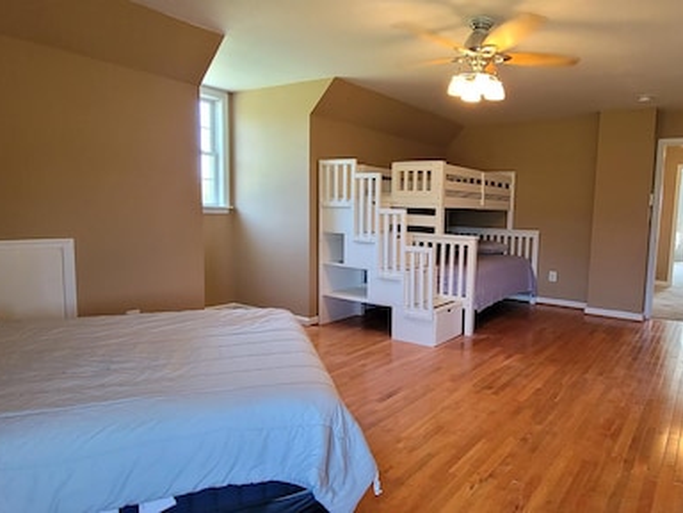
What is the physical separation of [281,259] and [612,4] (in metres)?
3.47

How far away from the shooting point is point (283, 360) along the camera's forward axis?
184cm

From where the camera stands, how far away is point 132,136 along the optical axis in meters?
3.44

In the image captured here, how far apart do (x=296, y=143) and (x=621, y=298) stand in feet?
12.3

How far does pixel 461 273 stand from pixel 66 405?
325 cm

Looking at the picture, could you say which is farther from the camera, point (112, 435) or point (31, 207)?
point (31, 207)

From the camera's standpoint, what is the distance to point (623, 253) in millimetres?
4612

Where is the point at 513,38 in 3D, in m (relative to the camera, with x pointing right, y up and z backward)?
(1.05, 1.33, -2.73)

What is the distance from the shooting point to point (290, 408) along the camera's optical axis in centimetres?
152

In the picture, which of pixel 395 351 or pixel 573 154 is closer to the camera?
pixel 395 351

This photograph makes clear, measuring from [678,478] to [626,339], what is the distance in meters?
2.39

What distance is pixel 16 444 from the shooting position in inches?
55.0

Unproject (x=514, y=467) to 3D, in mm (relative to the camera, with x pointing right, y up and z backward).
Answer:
(784, -950, -2016)

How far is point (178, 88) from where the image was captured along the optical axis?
3618 millimetres

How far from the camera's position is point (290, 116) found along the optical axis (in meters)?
4.52

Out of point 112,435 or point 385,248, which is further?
point 385,248

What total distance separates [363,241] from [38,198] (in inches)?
89.9

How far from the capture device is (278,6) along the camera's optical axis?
8.99 ft

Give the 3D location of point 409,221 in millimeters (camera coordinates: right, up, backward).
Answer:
(656, 321, -4330)

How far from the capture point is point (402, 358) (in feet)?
11.7

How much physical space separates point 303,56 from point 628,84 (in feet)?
8.77

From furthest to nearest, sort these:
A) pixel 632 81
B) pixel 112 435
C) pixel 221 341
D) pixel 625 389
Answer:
pixel 632 81 → pixel 625 389 → pixel 221 341 → pixel 112 435

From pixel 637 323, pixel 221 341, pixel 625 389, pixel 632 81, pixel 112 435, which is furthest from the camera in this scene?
pixel 637 323
